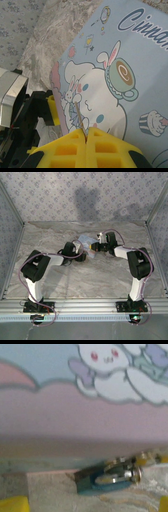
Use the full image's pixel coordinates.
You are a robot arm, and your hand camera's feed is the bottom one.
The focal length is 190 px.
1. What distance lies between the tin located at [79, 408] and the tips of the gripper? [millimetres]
67 mm
